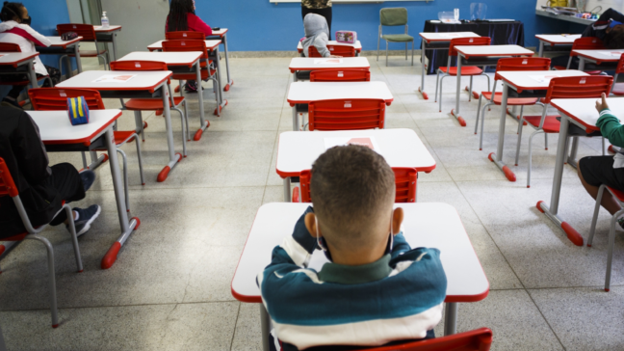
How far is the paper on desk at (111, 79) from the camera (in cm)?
332.4
